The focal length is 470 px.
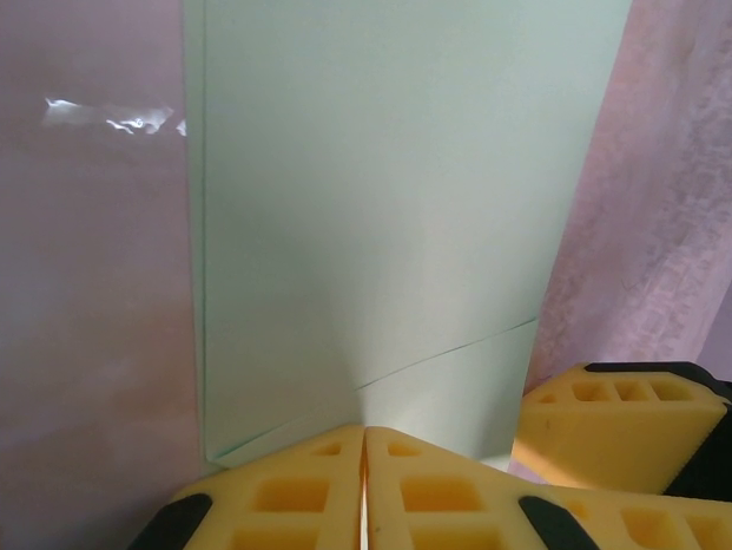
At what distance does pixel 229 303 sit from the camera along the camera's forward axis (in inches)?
2.44

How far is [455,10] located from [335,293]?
0.05 m

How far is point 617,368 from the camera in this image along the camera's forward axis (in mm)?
138

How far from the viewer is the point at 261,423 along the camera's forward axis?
73 mm

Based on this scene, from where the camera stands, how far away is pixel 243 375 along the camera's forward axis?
0.223 ft

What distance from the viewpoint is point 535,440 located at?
0.433 feet

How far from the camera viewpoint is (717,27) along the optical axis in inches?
6.33

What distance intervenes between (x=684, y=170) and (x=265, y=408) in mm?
206

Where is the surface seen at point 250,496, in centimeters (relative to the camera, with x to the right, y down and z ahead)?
(-1.6, 3.1, 6.4)

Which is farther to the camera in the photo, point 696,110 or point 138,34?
point 696,110

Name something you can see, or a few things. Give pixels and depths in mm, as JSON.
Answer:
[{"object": "paper", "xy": [381, 204], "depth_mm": 76}]

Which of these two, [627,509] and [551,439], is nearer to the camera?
[627,509]

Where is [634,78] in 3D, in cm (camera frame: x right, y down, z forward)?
(7.4, -5.4, 12.8)

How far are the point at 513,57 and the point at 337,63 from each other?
0.139 feet

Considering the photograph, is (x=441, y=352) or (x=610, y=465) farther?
(x=610, y=465)

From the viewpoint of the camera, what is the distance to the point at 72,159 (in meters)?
0.04

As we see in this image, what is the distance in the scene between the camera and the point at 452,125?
8.1 cm

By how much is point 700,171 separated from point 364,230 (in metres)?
0.22
